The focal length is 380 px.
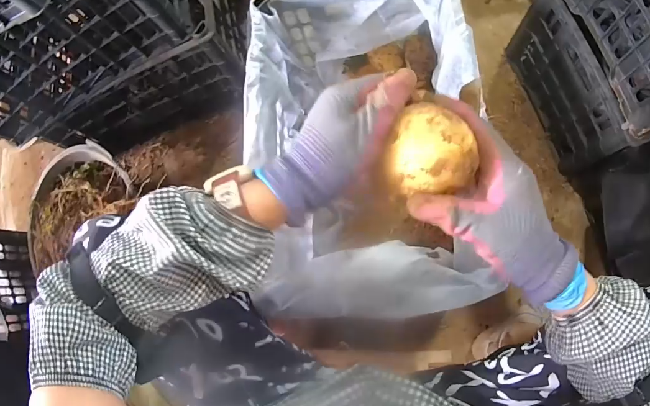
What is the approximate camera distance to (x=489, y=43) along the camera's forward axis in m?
0.788

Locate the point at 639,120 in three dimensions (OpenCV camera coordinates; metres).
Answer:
(0.461, -0.117, 0.417)

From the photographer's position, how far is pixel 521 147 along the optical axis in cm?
74.9

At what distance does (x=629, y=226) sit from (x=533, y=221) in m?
0.390

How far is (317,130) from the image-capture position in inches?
10.57

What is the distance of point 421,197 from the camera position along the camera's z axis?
0.260 m

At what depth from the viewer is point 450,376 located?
46.5 centimetres

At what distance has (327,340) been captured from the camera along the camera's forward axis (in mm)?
779

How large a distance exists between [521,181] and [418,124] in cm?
8.7

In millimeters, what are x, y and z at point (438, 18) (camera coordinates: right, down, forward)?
(179, -303, 555)

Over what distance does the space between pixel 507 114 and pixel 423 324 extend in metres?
0.493

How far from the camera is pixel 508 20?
80.8cm

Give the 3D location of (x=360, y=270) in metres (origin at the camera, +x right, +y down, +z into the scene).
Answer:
(0.056, 0.109, 0.612)

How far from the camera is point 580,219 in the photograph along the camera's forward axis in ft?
2.291

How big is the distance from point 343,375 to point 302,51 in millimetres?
613

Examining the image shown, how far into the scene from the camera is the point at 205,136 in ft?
2.896
